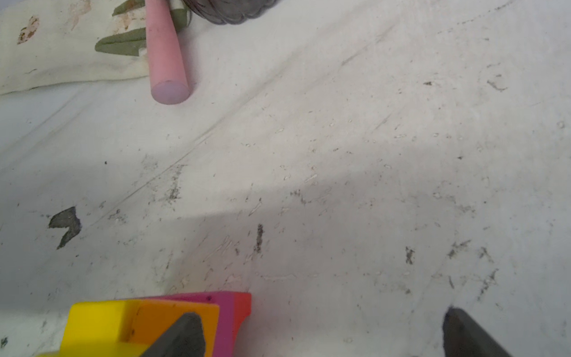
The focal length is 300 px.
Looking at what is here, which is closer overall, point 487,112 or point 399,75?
point 487,112

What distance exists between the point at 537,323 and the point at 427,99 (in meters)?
0.116

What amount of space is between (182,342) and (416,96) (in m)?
0.164

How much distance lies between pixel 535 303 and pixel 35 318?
289 mm

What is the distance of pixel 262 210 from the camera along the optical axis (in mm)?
188

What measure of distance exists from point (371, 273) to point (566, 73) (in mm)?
150

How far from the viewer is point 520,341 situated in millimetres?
124

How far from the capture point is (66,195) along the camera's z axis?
25.2 centimetres

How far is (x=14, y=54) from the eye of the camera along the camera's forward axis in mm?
340

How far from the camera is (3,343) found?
0.225m

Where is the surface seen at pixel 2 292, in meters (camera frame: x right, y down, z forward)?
(-0.195, 0.073, 0.241)

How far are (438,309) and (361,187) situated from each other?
67 millimetres

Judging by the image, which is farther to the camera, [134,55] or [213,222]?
[134,55]

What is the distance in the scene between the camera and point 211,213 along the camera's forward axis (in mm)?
200

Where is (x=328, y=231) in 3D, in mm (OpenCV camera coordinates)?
(25, 27, 169)

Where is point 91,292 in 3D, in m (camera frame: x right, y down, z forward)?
(-0.122, 0.067, 0.214)

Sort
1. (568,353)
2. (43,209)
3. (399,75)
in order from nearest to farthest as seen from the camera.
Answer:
1. (568,353)
2. (399,75)
3. (43,209)

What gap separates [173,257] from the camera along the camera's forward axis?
200 mm

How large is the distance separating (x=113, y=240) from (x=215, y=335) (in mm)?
130

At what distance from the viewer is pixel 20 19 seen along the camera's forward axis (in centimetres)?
35.7

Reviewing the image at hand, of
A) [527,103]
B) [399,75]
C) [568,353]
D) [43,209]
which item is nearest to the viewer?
[568,353]

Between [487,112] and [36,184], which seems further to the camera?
[36,184]

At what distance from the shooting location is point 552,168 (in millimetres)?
137
